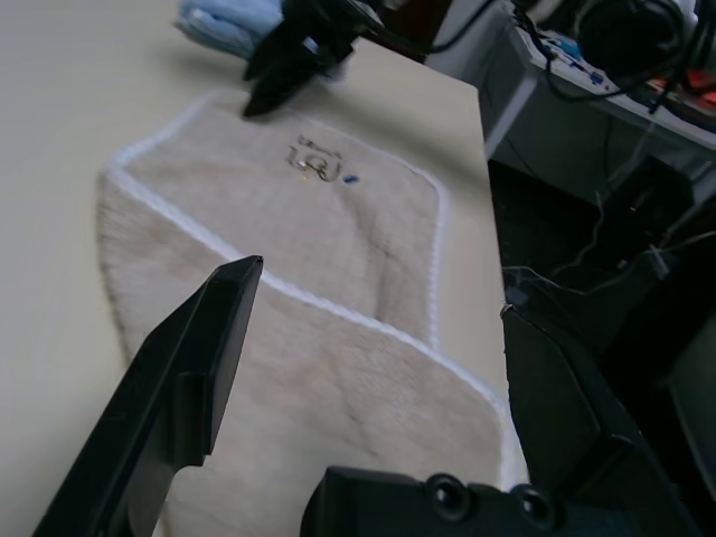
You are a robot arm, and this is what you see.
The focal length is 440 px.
[request] So how far away from us is the light-blue cloth at (225, 24) in this picture?
[A] 42.7 centimetres [B] 62.4 centimetres [C] 29.3 centimetres
[reply] A
[request] So how far away from us is the spot at (156, 371) in this picture?
[A] 16.5 centimetres [B] 7.6 centimetres
[reply] B
[request] So how far away from us is the spot at (644, 492) in this picture?
[A] 21.8 centimetres [B] 12.7 centimetres [C] 7.4 centimetres [D] 4.3 centimetres
[reply] C
